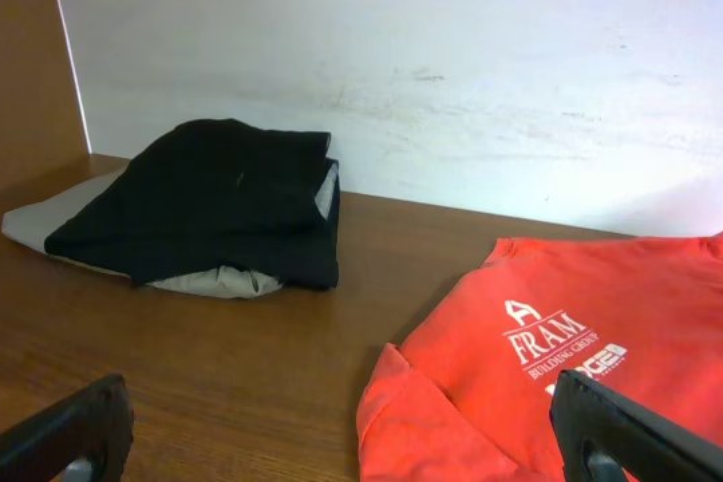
Would tapping the T-shirt at <640, 312> from the left move it closer to the middle of the image?
no

Is the part of the dark garment at <205, 208> lost if only the left half of the frame is kept?
no

